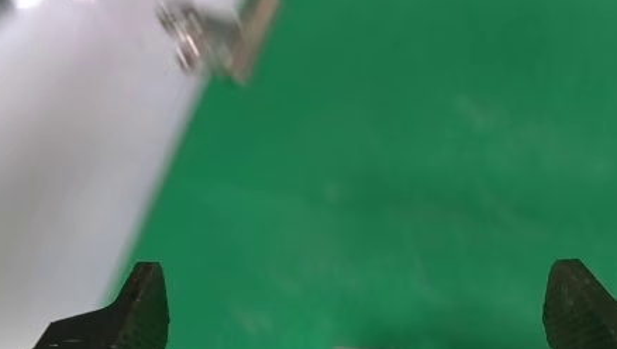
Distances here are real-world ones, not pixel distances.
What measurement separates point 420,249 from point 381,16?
0.15 meters

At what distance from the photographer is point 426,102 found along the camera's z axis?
32.7 centimetres

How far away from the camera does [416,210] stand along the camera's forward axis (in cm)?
29.1

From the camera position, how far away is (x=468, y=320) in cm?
25.6

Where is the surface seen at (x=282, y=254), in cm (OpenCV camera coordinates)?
(-1.2, 3.8, 28.9)

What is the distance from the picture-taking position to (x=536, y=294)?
0.847 ft

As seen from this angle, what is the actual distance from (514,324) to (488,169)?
80 mm

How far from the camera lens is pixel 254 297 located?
0.28m

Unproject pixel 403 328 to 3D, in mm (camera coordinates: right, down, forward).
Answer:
(41, 67, 258)

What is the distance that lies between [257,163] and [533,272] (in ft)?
0.48

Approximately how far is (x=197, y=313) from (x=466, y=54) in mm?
199

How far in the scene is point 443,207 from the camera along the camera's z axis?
0.29 metres

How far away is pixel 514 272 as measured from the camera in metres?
0.27

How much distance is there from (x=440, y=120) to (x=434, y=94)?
1.7 centimetres

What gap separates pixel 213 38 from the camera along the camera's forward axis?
0.37m

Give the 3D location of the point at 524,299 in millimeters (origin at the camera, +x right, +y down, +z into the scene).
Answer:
(93, 54, 258)

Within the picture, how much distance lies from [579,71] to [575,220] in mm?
91

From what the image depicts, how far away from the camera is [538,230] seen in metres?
0.28
